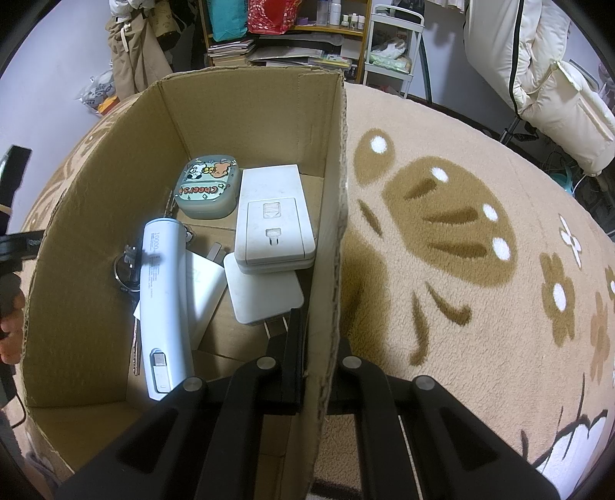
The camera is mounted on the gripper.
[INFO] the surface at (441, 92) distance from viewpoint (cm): 90.3
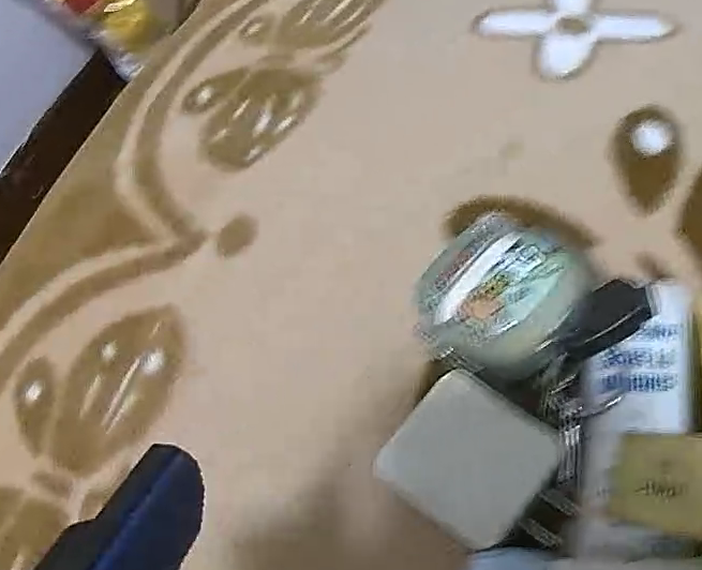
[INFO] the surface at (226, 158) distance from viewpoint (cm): 37.8
